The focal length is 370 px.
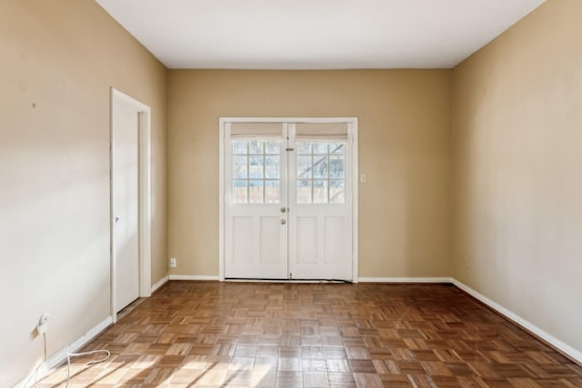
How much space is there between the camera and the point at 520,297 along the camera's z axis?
129 inches

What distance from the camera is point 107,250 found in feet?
10.4

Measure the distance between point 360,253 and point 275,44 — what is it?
2.66 metres

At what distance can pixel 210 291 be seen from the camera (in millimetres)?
4298

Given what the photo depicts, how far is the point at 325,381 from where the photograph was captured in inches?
93.0

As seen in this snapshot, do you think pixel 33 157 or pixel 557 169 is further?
pixel 557 169

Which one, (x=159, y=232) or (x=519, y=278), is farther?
(x=159, y=232)

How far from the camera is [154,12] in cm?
311

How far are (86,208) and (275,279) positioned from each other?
2.53 meters

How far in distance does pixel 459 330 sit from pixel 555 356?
0.66 metres

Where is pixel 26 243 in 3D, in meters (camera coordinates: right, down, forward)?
(-1.56, 0.29, 2.20)

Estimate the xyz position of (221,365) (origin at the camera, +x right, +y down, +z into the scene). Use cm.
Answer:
(-47, 117, 256)

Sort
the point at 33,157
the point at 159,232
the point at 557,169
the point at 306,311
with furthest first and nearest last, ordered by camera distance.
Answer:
1. the point at 159,232
2. the point at 306,311
3. the point at 557,169
4. the point at 33,157

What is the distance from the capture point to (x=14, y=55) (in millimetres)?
2088

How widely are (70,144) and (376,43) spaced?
2.97 meters

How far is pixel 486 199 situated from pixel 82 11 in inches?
158

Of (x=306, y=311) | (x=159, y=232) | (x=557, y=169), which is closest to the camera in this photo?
(x=557, y=169)

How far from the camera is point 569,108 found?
2666 mm

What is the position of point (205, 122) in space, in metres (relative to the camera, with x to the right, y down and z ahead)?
(-1.09, -0.91, 4.68)

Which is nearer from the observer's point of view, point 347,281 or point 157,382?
point 157,382

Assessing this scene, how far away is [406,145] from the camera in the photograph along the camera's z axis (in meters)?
4.67

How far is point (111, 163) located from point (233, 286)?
6.76ft

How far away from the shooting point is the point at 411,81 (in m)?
4.65
